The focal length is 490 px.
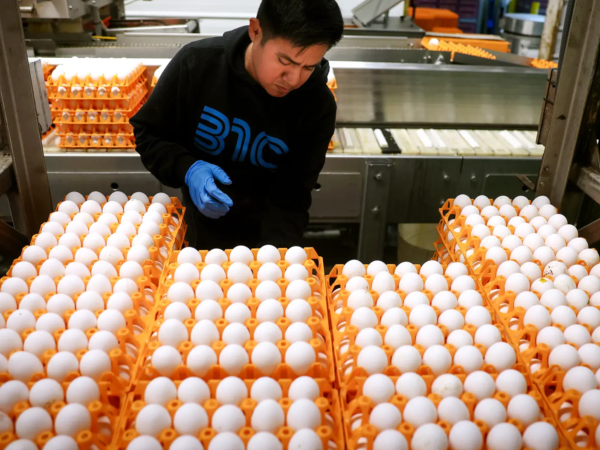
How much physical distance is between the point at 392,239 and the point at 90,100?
86.0 inches

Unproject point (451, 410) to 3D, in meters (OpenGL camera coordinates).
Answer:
(0.30, -0.36, -0.97)

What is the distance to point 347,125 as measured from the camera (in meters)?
2.95

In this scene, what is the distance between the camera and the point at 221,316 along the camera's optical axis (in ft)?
3.96

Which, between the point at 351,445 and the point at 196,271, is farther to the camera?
the point at 196,271

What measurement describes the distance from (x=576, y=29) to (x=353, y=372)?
1378 millimetres

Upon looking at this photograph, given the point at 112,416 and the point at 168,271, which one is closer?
the point at 112,416

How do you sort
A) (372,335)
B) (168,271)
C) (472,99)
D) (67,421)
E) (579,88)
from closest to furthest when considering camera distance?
1. (67,421)
2. (372,335)
3. (168,271)
4. (579,88)
5. (472,99)

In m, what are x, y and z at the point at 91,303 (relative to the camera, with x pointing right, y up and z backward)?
(-0.50, -0.19, -1.22)

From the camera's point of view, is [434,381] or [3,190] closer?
[434,381]

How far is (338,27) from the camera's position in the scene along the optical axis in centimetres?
136

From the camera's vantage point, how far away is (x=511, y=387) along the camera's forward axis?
3.40 feet

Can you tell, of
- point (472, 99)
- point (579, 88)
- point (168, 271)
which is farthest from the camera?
point (472, 99)

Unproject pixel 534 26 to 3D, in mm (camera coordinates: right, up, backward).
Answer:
(3076, 2609, -6303)

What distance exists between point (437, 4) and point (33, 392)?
798 centimetres

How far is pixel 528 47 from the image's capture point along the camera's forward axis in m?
6.56

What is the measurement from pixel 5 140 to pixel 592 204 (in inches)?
89.7

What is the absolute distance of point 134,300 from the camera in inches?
49.6

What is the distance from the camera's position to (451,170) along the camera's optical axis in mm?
2565

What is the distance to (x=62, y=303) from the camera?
122 cm

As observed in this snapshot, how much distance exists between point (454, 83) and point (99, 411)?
2481 mm

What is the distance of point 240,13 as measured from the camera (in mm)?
7387

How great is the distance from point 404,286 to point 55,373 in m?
0.85
